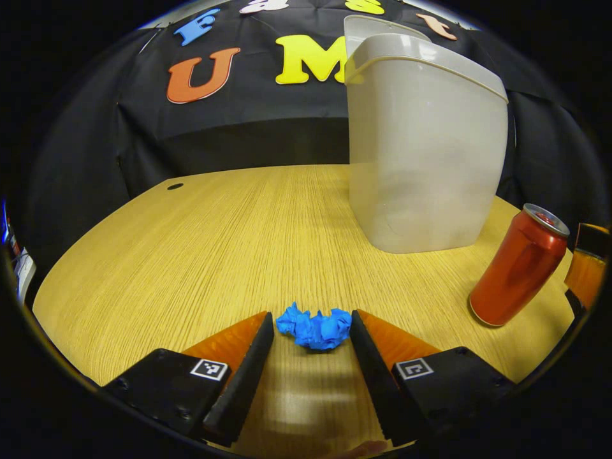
**Which is closest to the camera between point (x=176, y=189) and point (x=261, y=296)?**
point (x=261, y=296)

**Who is nearer to the camera, point (x=353, y=291) or the wooden desktop @ (x=214, y=254)?**
point (x=353, y=291)

